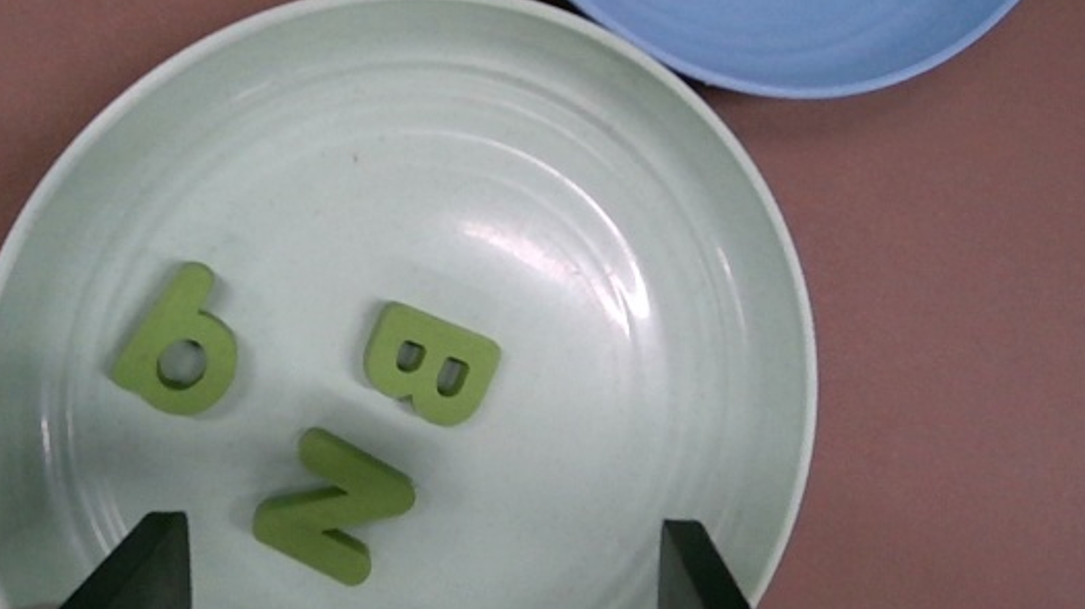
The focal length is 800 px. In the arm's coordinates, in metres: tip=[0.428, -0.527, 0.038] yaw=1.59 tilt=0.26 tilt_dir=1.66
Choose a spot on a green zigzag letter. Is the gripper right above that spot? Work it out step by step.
Green zigzag letter: pixel (302, 525)
Where the gripper would land: (400, 501)
Offset right in the picture ≈ -0.023 m
Offset up in the picture ≈ -0.004 m
Picture right, in the arm's axes = (cos(yaw), sin(yaw)) = (cos(1.59), sin(1.59)) = (-0.019, 1.000)
Picture up, in the arm's axes = (-sin(yaw), cos(yaw)) = (-1.000, -0.019)
Move = offset right × picture right + offset up × picture up = -0.023 × (-0.019, 1.000) + (-0.004) × (-1.000, -0.019) = (0.004, -0.023) m
Target = tip + move = (0.428, -0.527) + (0.004, -0.023) = (0.432, -0.550) m
Length of the move = √(0.004² + (-0.023)²) = 0.023 m
Lined up (within 0.02 m)? 0.023 ≥ 0.02, so no
